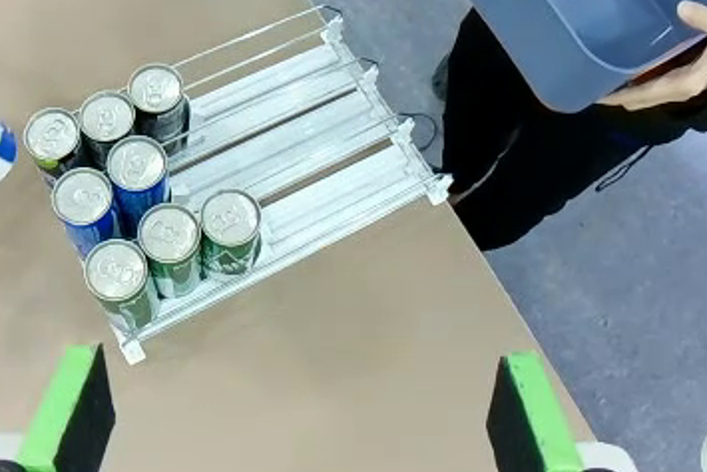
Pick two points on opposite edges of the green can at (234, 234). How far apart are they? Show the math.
Real span ≈ 4.7 cm
Opposite edges: (202, 234), (259, 234)
Apparent span = 259 - 202 = 57 px
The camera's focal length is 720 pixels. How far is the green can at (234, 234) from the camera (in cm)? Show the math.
Depth = focal length × real span / apparent span = 720 × 4.7 / 57 = 59.4 cm
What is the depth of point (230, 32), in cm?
83.1
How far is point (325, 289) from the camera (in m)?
0.718
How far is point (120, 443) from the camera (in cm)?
63.8
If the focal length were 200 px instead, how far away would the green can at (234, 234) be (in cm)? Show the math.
Depth = focal length × real span / apparent span = 200 × 4.7 / 57 = 16.5 cm
